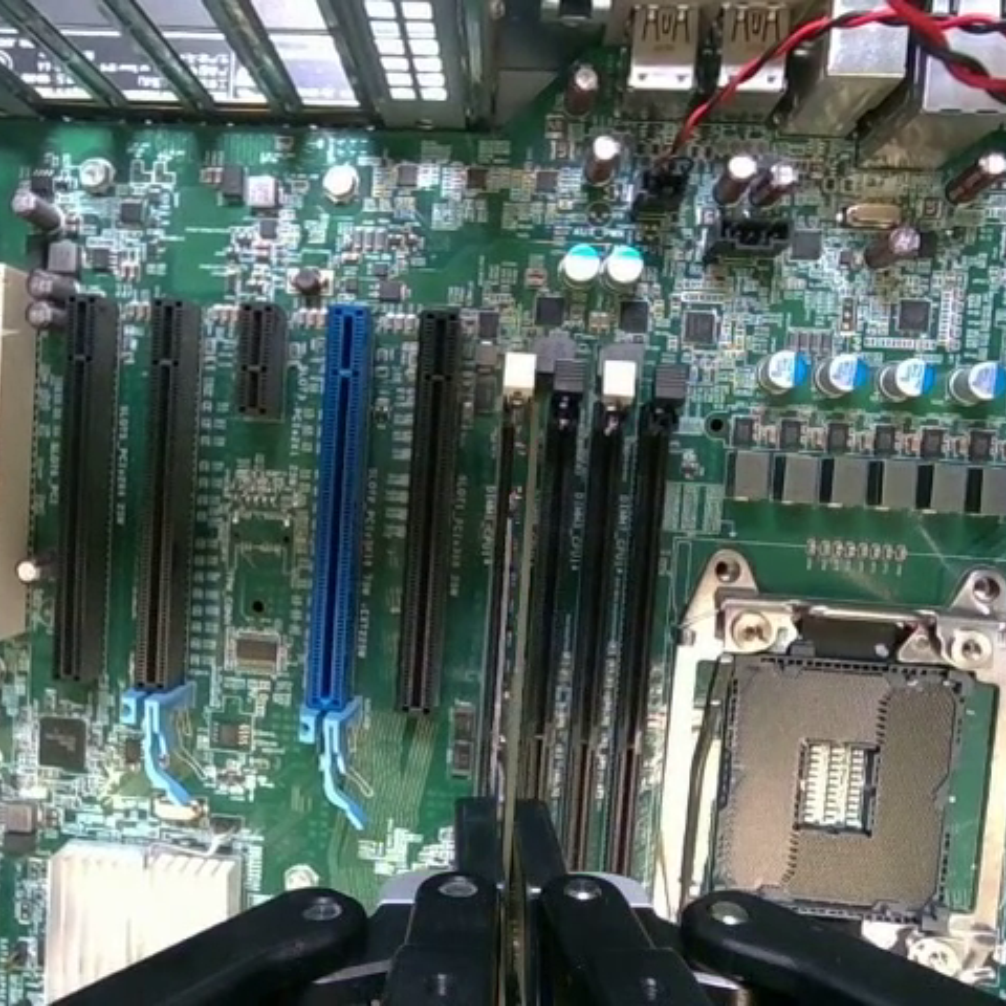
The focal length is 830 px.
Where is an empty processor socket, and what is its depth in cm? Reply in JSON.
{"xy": [849, 776], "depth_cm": 18.6}
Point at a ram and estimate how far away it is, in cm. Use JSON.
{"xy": [510, 631], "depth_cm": 19.0}
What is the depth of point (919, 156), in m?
0.17
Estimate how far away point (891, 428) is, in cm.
18.2
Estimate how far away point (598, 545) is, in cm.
18.7
